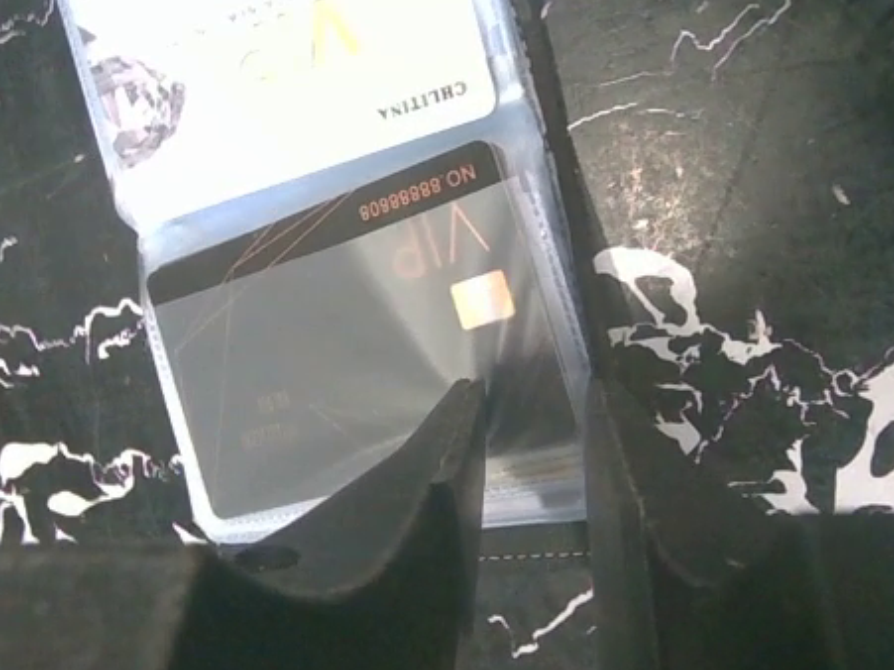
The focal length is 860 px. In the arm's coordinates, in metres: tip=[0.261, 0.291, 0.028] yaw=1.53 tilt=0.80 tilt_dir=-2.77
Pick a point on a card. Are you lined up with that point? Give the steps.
Card: pixel (369, 302)
Where the gripper would land if it went straight down: (544, 391)
Offset right in the picture ≈ -0.035 m
Offset up in the picture ≈ 0.015 m
Picture right, in the arm's axes = (cos(yaw), sin(yaw)) = (cos(1.53), sin(1.53)) = (0.041, 0.999)
Picture up, in the arm's axes = (-sin(yaw), cos(yaw)) = (-0.999, 0.041)
Move = offset right × picture right + offset up × picture up = -0.035 × (0.041, 0.999) + 0.015 × (-0.999, 0.041) = (-0.016, -0.034) m
Goal = tip + move = (0.261, 0.291) + (-0.016, -0.034) = (0.245, 0.257) m
Distance to move = √((-0.016)² + (-0.034)²) = 0.038 m
Lined up (within 0.02 m)? 0.038 ≥ 0.02, so no
